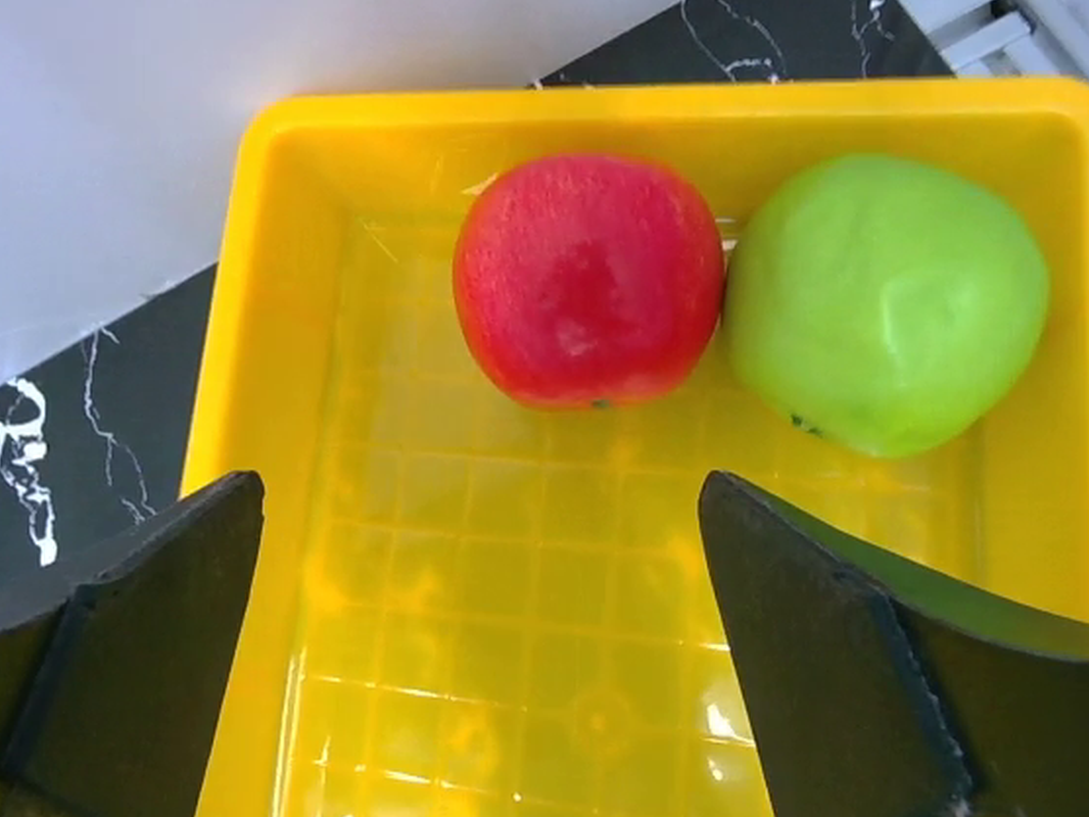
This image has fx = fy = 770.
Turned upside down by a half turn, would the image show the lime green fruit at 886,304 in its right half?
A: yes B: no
B
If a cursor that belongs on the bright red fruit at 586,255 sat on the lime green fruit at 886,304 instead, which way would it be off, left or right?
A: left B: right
B
